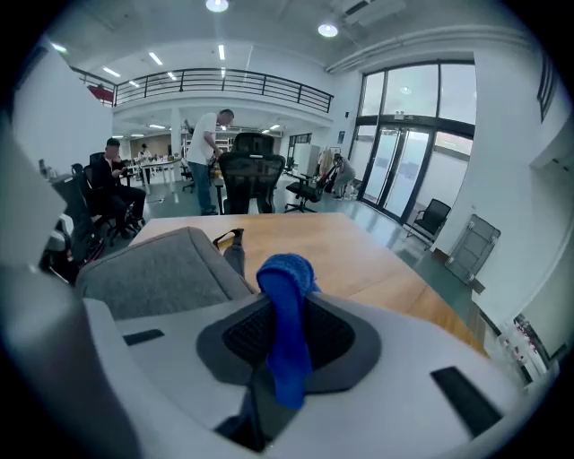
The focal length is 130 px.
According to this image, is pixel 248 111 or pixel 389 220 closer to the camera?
pixel 389 220

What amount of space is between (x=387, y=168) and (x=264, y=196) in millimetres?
3779

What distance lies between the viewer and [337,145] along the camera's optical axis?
4325 millimetres

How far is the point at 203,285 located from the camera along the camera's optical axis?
0.148 metres

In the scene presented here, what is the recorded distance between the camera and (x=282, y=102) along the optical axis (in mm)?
3624

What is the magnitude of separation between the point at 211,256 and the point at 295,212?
236.7 centimetres

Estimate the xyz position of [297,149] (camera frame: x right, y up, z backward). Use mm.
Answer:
(422, 3502, -5792)

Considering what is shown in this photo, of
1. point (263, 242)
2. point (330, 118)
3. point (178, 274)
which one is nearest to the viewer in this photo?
point (178, 274)

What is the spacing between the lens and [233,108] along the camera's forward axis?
351.0 cm

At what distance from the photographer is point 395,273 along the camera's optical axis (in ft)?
1.273

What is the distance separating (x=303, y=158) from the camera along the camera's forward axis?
5.569m

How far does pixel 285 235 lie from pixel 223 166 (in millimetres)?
777

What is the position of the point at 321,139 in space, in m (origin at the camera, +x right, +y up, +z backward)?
(1.412, 3.626, -5.110)

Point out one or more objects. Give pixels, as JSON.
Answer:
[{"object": "backpack", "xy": [153, 270]}, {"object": "cloth", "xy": [286, 297]}]

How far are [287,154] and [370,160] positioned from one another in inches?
149.59

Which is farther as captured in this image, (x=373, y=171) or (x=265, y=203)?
(x=373, y=171)

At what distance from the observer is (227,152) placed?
0.865 meters

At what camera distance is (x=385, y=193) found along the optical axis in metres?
3.284
